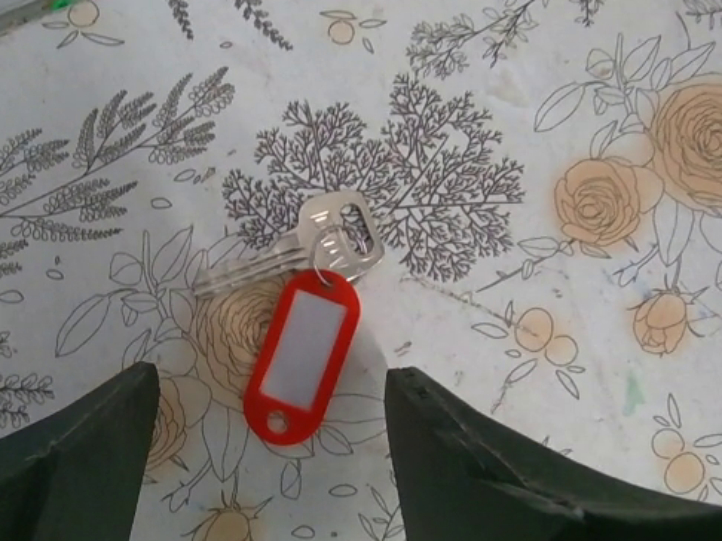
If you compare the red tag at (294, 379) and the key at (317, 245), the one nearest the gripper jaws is the red tag.
